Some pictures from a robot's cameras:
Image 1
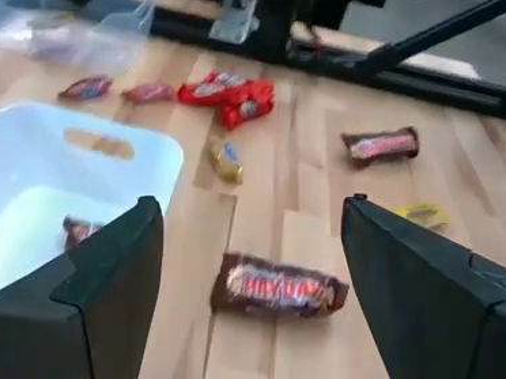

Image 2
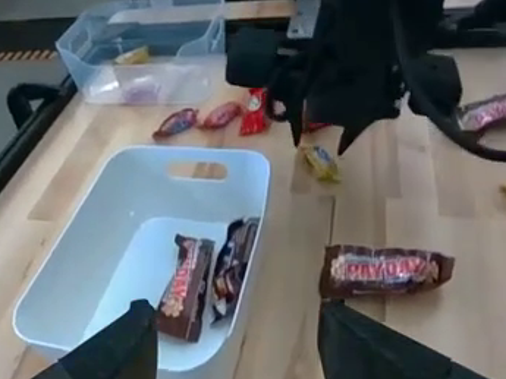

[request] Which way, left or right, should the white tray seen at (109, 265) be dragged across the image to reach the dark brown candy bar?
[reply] right
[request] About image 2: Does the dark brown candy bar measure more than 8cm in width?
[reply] no
